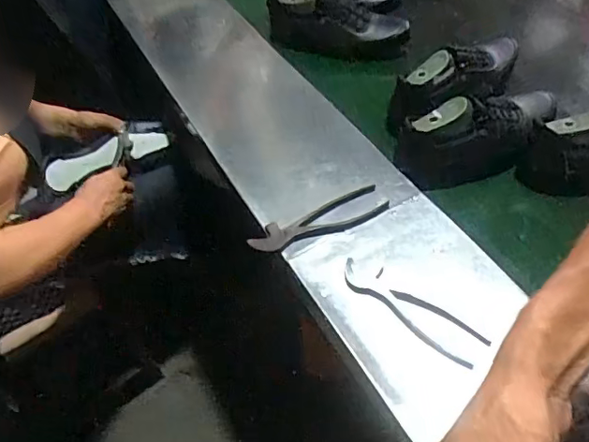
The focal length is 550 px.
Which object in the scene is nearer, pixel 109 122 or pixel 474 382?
pixel 474 382

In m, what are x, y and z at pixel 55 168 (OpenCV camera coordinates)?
(-0.465, -0.103, 1.069)

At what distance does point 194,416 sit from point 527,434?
1130mm

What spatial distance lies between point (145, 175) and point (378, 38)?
53.9 cm

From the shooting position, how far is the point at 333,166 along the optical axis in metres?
0.844

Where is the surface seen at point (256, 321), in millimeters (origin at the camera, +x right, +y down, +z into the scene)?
(-94, 245, 1337)

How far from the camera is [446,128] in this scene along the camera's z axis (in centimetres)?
79.9

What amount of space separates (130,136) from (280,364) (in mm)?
675

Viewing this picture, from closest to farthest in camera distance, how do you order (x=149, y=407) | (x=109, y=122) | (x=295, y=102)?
(x=295, y=102) < (x=109, y=122) < (x=149, y=407)

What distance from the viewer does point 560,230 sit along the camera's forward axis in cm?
76.1

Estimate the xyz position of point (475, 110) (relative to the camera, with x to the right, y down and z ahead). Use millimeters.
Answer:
(264, -162, 802)

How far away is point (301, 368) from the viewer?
1.380m

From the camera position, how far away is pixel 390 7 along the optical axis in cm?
114.0

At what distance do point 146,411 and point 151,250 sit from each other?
0.452 meters

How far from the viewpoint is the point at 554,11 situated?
3.896ft

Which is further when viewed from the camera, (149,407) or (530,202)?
(149,407)

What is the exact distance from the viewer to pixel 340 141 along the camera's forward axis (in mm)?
894

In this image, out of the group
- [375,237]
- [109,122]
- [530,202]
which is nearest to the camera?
[375,237]

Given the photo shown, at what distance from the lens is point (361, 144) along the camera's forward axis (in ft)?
2.941

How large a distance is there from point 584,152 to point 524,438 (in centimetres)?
57.8

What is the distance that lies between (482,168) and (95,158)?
703 millimetres

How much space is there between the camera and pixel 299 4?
104.4cm

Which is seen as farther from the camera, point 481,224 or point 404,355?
point 481,224
